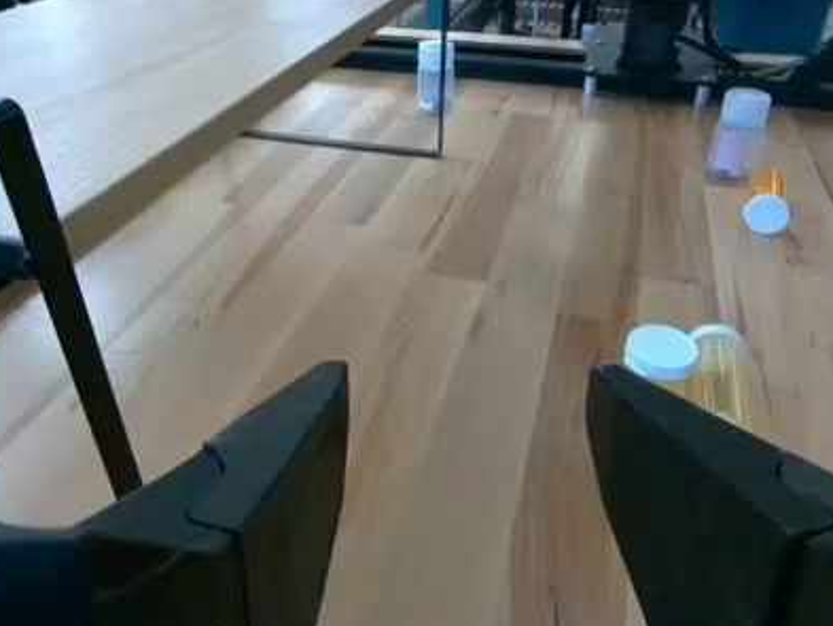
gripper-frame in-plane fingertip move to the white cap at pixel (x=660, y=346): 80 mm to the right / 57 mm down
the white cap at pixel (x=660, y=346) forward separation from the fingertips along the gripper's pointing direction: 136 mm
